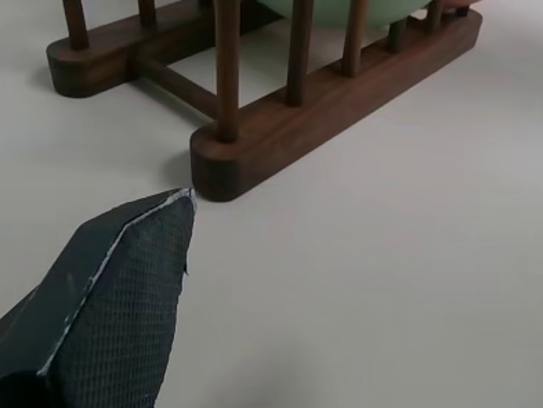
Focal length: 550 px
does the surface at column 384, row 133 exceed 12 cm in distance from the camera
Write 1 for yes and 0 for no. 1
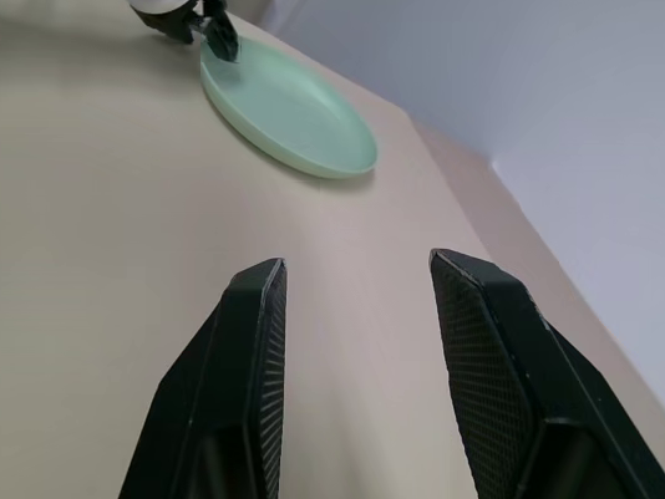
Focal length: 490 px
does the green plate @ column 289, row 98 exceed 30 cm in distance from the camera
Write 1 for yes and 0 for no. 1
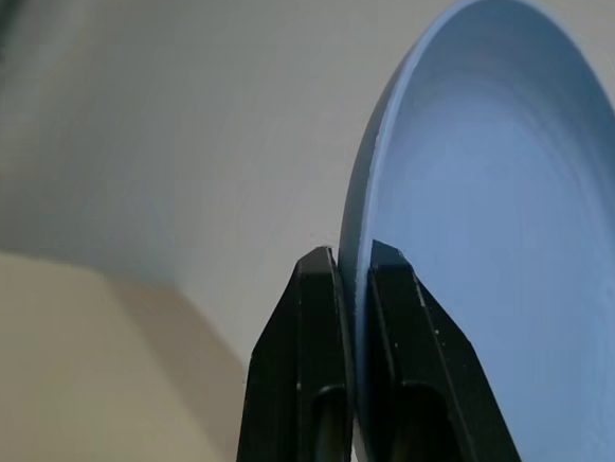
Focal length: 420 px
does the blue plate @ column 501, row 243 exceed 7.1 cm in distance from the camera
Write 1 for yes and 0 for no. 1
